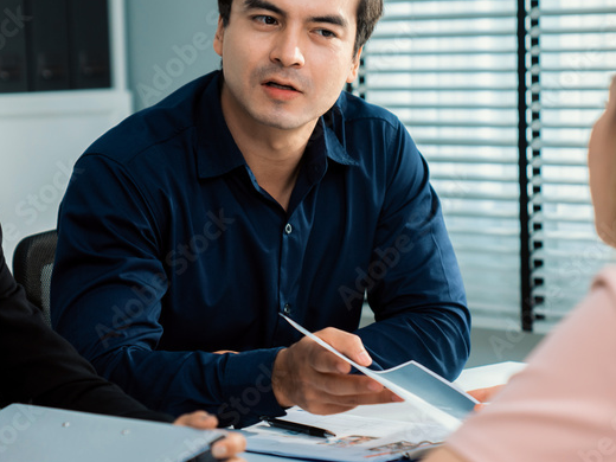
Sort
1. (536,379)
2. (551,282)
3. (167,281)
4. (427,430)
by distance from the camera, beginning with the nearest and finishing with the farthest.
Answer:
(536,379), (427,430), (167,281), (551,282)

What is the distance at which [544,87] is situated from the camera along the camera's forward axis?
3.00 meters

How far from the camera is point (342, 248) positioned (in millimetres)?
2028

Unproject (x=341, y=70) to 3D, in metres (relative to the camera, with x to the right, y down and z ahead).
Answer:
(0.06, -0.27, 1.99)

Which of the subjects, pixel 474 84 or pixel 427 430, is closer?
pixel 427 430

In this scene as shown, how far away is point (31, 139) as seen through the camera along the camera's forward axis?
11.1 feet

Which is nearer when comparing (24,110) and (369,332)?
(369,332)

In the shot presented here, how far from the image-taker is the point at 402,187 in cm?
210

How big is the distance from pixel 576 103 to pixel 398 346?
128cm

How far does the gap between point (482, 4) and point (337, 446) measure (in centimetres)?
196

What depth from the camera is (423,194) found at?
6.99ft

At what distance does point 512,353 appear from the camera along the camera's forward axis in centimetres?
309

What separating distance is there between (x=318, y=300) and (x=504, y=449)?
1148 mm

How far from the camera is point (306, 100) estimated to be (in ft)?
6.36

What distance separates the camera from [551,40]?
2.99 metres

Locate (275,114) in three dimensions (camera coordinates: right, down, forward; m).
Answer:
(-0.05, -0.19, 1.93)

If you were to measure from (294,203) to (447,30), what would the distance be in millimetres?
1369

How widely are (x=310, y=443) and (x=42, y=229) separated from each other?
2.21 meters

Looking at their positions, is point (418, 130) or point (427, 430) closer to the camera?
point (427, 430)

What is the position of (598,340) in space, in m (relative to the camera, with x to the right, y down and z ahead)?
(0.22, 0.08, 0.91)

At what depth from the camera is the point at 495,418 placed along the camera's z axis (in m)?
0.91

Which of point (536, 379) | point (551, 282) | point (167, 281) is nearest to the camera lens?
point (536, 379)

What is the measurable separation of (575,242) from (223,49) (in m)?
1.28
